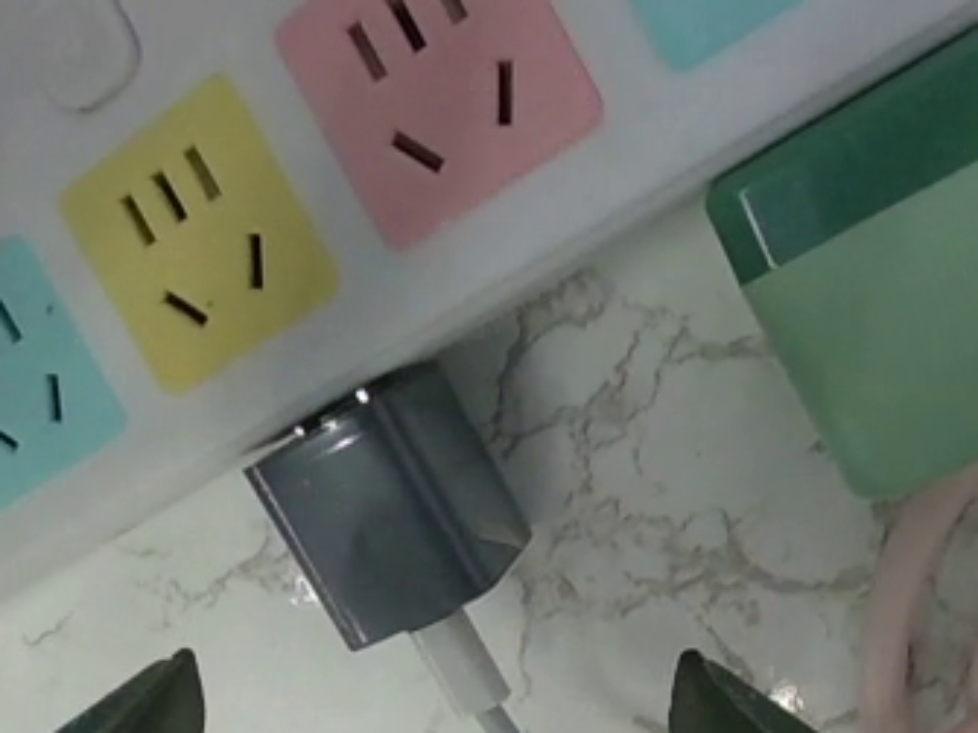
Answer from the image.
<question>Which way must the mint green adapter move to reach the socket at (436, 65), left or right?</question>
<answer>Left</answer>
<question>To get the socket to the mint green adapter, which way does it have to go in the frame: down or up?</question>
<answer>Down</answer>
<question>If the camera-carrying gripper advances 6 cm, do the fingertips travel past the point even with the mint green adapter? (yes/no)</question>
<answer>Yes</answer>
